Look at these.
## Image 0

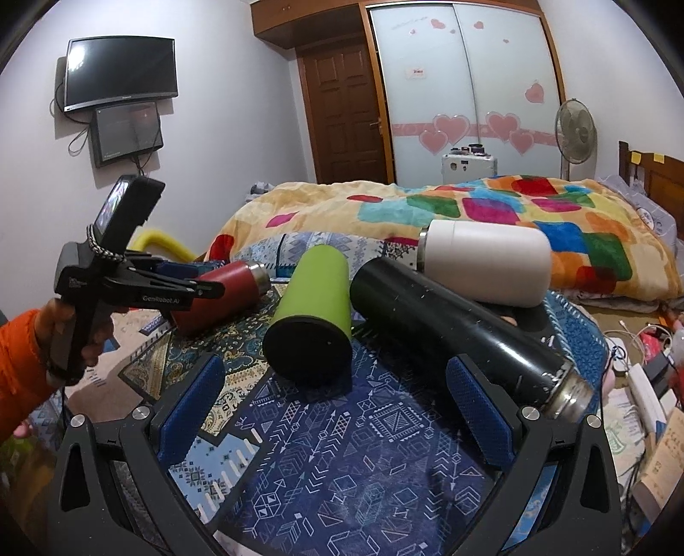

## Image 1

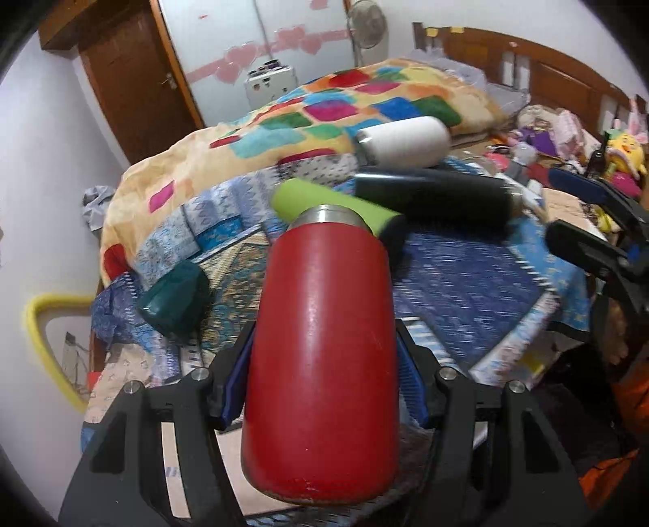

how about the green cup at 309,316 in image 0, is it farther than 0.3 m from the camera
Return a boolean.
False
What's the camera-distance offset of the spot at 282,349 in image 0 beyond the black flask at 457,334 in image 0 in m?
0.036 m
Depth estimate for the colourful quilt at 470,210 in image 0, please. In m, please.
0.614 m
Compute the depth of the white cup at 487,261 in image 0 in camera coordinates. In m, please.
0.210 m
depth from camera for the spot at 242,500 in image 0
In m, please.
0.109 m
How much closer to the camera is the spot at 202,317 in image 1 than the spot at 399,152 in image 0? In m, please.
1.571 m
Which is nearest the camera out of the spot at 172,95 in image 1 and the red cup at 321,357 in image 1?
The red cup at 321,357 in image 1
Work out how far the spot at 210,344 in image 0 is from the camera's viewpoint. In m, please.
0.261 m
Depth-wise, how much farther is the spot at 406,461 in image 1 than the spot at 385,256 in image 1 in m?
0.028 m
